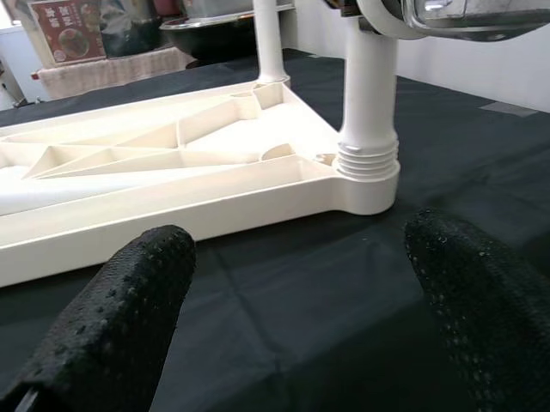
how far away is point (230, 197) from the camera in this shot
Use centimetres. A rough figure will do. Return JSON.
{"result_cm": 26}

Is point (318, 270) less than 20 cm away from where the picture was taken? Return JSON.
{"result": false}

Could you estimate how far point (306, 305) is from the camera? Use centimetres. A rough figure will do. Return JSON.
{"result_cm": 23}

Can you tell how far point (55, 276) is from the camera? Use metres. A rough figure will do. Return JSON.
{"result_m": 0.26}

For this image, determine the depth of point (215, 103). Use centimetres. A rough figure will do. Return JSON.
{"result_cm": 48}

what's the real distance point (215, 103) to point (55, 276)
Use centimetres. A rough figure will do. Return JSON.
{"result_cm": 31}

